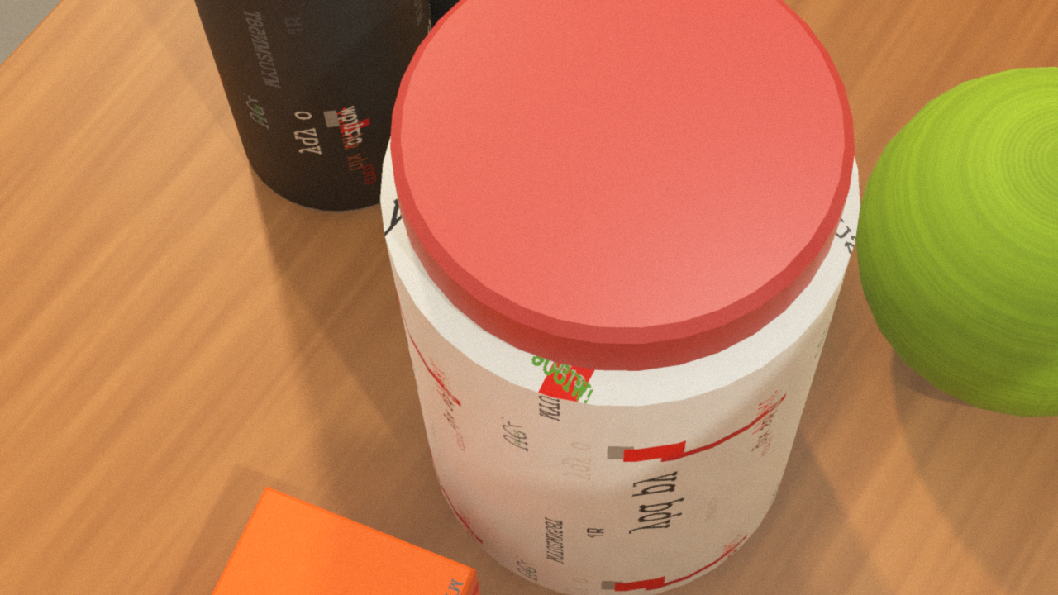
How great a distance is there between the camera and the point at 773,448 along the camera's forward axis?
0.355 meters

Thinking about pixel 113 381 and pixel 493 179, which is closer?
pixel 493 179

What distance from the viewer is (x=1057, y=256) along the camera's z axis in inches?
14.47

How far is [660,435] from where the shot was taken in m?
0.312

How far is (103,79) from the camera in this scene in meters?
0.475

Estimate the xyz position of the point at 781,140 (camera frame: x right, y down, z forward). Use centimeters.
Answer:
(4.3, -2.7, 29.6)

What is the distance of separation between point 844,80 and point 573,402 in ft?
0.662

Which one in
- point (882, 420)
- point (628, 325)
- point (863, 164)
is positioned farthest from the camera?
point (863, 164)

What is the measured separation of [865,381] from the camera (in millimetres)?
432

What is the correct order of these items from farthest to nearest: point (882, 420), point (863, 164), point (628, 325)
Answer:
1. point (863, 164)
2. point (882, 420)
3. point (628, 325)

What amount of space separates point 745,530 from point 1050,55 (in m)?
0.166

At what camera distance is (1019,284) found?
1.213 ft

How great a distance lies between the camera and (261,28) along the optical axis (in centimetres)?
37.8

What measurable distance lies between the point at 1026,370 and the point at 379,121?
159 millimetres

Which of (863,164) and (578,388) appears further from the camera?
(863,164)

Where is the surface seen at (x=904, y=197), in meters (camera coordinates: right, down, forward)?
(0.083, -0.022, 0.386)

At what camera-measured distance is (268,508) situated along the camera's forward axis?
379 millimetres

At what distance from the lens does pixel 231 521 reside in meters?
0.420

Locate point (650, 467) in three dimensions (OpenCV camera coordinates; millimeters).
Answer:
(22, 31, 326)

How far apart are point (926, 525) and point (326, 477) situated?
0.471 ft

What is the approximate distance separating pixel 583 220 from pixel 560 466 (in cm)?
5.8

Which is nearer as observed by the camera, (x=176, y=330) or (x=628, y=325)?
(x=628, y=325)

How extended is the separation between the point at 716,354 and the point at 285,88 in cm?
14.6
